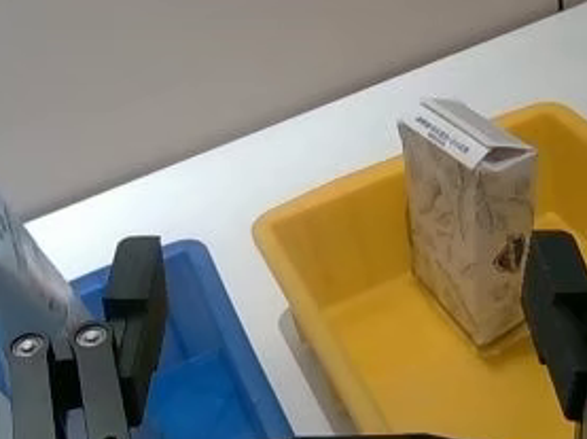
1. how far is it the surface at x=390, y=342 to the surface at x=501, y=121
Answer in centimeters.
Best guess: 13.8 centimeters.
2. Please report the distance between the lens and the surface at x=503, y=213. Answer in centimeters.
Roughly 36.7 centimeters.
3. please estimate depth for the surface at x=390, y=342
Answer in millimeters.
Maybe 438 millimeters.
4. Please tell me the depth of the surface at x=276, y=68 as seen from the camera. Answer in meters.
About 0.612 meters.
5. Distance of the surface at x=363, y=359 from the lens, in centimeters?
Depth: 43.2 centimeters.
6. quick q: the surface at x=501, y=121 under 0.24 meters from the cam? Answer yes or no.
No
